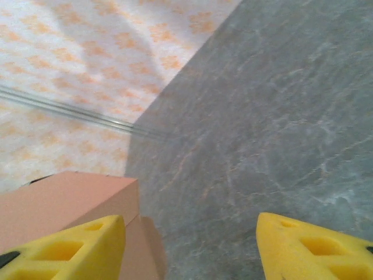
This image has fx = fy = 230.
Input: Looking at the image, is the box at pixel 70,198 situated on the gripper's left or right?
Output: left
Input: The box at pixel 70,198 — how far ahead of the fingertips along the approach axis? Use cm. Number only.
Output: 8.5
